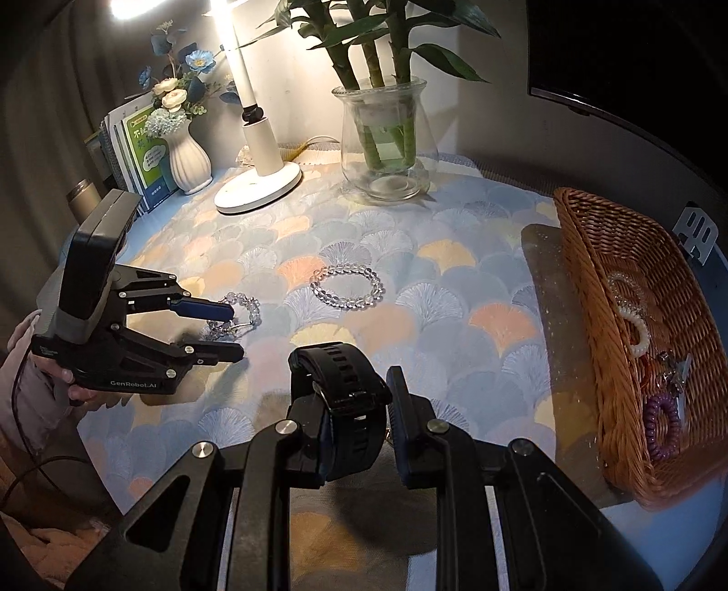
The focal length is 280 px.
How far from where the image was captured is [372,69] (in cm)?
26.1

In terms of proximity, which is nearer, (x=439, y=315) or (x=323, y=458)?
(x=323, y=458)

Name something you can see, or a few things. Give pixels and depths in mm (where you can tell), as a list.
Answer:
- black watch (346, 391): 97 mm
- wicker basket (591, 291): 145 mm
- white desk lamp (260, 182): 423 mm
- white flower vase (189, 159): 466 mm
- patterned cloth (454, 296): 235 mm
- clear bead bracelet (348, 287)

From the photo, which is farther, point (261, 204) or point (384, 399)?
point (261, 204)

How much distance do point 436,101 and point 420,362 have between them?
38.1cm

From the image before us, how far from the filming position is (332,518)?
13.3 centimetres

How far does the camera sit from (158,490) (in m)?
0.044

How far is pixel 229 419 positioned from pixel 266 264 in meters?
0.174

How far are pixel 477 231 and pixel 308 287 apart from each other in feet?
0.639

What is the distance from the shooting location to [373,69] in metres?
0.260

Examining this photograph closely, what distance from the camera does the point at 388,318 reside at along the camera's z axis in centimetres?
22.9

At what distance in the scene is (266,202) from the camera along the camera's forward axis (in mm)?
390

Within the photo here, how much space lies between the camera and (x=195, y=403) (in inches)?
7.65

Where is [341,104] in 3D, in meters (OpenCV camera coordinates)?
(-0.037, -0.342, 0.394)

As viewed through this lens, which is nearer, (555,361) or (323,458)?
(323,458)

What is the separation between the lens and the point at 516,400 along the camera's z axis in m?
0.167

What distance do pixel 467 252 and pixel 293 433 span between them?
249 mm

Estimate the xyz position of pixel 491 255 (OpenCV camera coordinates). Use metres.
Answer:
(0.131, -0.048, 0.262)
